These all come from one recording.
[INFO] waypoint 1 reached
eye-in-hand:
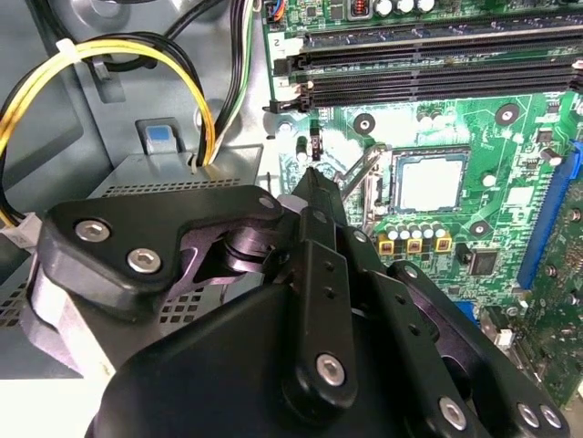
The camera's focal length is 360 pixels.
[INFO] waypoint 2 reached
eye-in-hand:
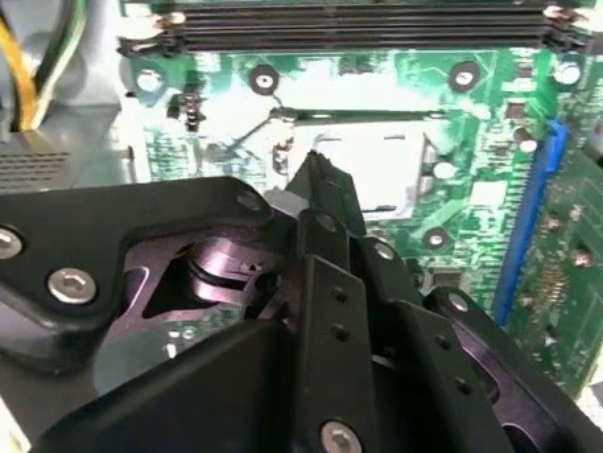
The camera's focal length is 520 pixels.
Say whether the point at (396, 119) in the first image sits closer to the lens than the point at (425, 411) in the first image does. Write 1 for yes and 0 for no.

0

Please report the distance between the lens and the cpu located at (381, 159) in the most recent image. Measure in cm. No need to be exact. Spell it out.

twenty-one centimetres

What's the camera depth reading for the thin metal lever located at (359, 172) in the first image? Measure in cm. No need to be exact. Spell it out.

twenty-one centimetres

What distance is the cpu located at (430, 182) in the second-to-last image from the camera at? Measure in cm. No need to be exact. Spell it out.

twenty-one centimetres

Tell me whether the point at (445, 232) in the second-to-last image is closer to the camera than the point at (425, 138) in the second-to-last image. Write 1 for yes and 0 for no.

0

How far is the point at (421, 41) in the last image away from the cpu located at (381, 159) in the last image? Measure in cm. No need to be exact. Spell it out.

five centimetres

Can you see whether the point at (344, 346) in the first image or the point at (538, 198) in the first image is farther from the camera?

the point at (538, 198) in the first image

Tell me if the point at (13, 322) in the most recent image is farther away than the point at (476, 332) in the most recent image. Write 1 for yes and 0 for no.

0

